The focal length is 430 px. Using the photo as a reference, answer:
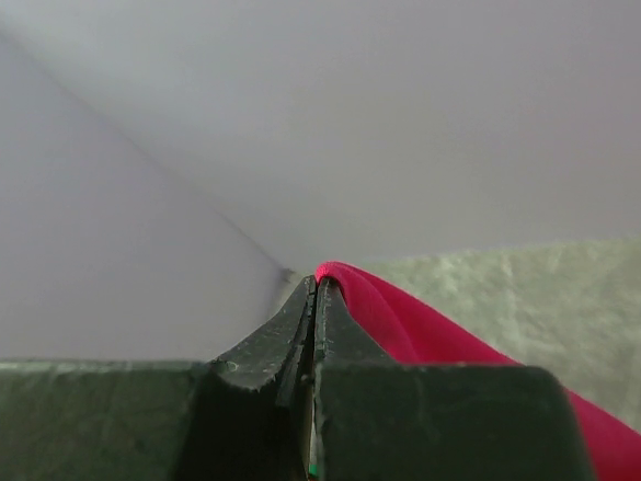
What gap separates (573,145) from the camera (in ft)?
1.81

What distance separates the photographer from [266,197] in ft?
2.90

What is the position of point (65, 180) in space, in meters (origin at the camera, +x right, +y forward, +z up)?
(-0.454, 0.773, 0.107)

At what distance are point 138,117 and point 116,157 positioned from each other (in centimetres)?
10.1

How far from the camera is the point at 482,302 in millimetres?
734

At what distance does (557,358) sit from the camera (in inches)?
23.99

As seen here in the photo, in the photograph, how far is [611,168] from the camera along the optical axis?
0.56 meters

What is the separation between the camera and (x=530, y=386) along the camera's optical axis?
0.03 m

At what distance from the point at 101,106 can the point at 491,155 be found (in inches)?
27.46

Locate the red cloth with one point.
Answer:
[413, 324]

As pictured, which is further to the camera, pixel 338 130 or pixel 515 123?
pixel 338 130

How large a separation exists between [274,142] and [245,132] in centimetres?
5.3

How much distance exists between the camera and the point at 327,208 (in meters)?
0.85

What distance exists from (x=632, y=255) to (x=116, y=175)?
90.6 cm

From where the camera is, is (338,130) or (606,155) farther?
(338,130)

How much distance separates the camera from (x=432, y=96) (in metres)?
0.56

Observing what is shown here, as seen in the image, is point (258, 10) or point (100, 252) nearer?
point (258, 10)

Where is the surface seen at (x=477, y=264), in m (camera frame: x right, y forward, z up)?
(0.290, 0.786, -0.044)
